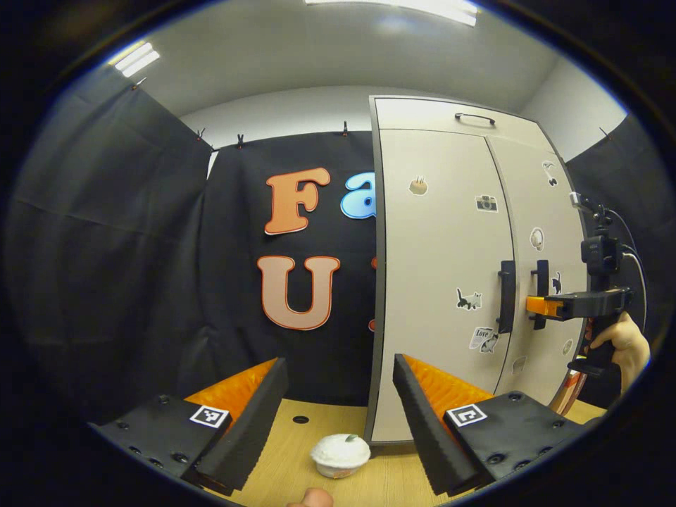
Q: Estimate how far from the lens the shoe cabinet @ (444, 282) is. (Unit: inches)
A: 14.2in
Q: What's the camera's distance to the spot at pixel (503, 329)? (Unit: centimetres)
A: 29.2cm
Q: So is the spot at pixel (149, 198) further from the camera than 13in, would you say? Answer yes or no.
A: yes
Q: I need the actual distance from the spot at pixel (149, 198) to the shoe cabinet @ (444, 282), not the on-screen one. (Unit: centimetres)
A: 93.5cm
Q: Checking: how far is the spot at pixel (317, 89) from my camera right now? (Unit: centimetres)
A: 161.2cm
